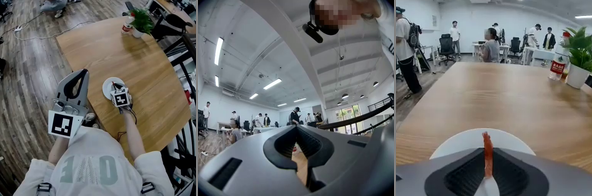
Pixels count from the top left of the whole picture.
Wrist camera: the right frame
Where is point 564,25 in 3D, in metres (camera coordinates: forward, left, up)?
(4.271, -4.229, 4.346)

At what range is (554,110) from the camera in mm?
259

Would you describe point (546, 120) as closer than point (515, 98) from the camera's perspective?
Yes

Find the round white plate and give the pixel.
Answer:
(455, 142)

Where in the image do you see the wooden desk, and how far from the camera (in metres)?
[524,99], 0.291 metres

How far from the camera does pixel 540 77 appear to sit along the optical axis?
489mm

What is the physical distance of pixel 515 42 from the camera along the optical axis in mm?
4982

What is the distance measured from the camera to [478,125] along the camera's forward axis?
0.193m

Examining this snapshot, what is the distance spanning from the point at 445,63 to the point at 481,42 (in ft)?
6.010

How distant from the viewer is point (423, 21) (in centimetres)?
301.1

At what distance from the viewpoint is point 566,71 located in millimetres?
513

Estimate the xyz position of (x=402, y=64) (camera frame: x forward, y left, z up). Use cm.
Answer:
(122.8, 159.7, 61.3)

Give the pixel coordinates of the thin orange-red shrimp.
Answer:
[487,142]

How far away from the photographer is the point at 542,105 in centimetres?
27.5

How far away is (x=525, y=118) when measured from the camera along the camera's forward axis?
222mm

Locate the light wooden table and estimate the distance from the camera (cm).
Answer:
(537,102), 28.4 cm

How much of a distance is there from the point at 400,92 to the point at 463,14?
17.037ft

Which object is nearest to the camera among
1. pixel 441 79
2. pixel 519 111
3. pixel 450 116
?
pixel 450 116

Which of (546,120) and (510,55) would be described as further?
(510,55)

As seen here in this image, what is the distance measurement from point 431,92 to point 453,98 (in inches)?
3.74

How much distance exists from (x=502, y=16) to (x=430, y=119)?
6.137 meters
